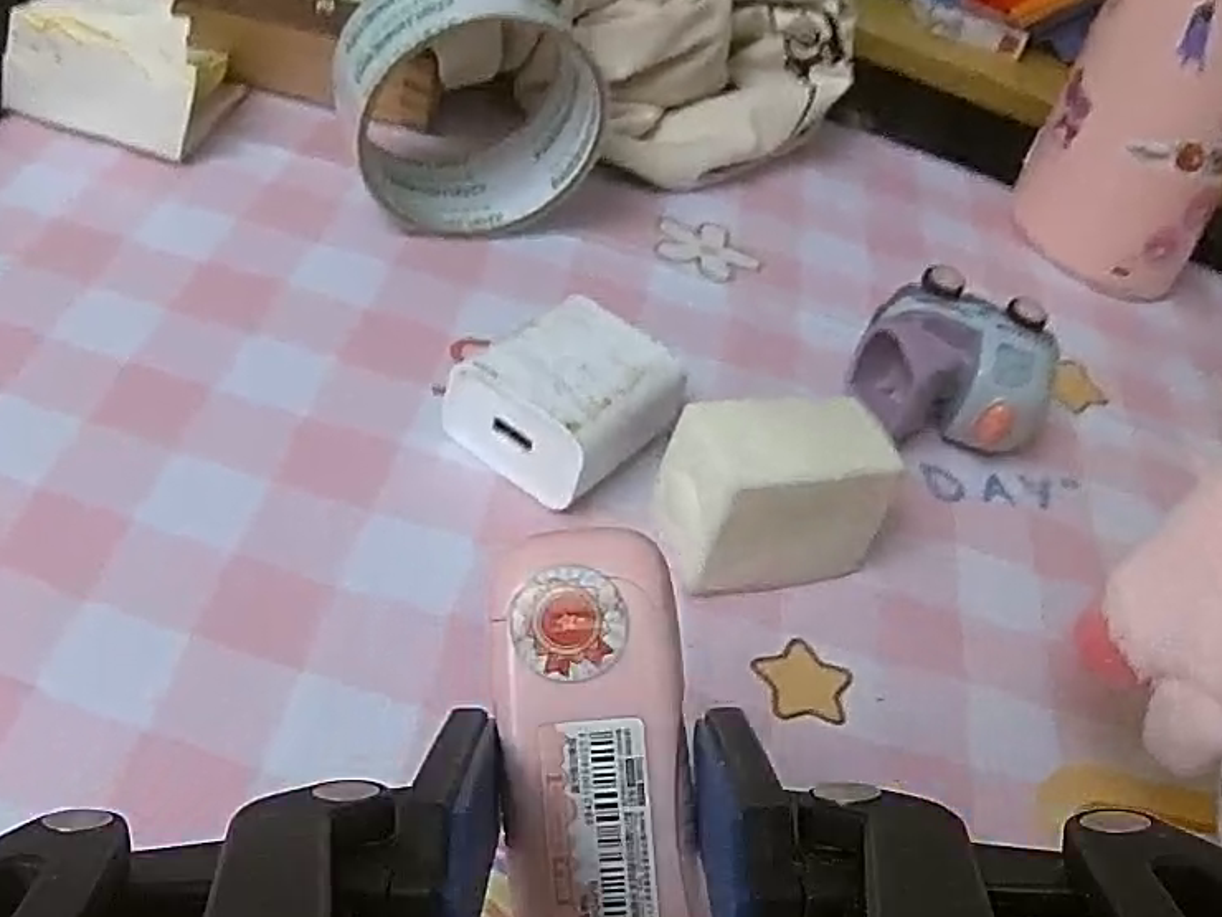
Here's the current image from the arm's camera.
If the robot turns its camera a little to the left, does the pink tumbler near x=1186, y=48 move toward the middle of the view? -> no
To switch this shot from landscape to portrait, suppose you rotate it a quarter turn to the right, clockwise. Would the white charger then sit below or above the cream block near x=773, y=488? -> above
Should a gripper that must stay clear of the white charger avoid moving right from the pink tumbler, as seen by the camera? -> no
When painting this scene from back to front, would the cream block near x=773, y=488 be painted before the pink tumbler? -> no
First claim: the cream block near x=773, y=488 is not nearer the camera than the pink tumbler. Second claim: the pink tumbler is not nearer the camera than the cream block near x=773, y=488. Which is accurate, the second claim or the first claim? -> the second claim
